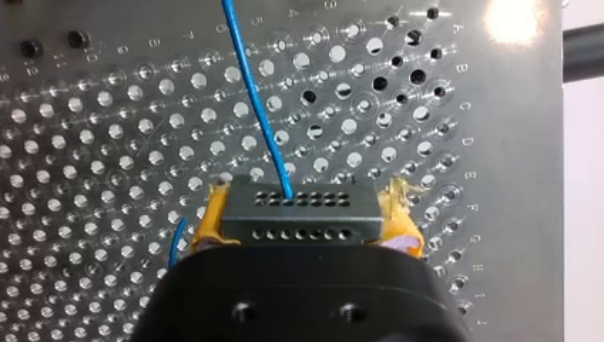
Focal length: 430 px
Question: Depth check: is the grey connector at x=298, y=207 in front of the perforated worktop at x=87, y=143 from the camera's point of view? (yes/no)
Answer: yes

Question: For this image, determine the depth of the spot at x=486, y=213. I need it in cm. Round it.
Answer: In this image, the depth of the spot at x=486, y=213 is roughly 25 cm.

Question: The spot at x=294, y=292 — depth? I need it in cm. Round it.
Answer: Seen from the camera, the spot at x=294, y=292 lies at a depth of 8 cm.

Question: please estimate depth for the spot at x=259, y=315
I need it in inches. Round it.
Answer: The spot at x=259, y=315 lies at roughly 3 in from the camera.

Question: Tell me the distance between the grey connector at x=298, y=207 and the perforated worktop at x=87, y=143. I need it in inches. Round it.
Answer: A string stretched from the grey connector at x=298, y=207 to the perforated worktop at x=87, y=143 would measure 8 in.

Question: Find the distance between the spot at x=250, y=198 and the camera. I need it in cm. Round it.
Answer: The spot at x=250, y=198 is at a depth of 12 cm.

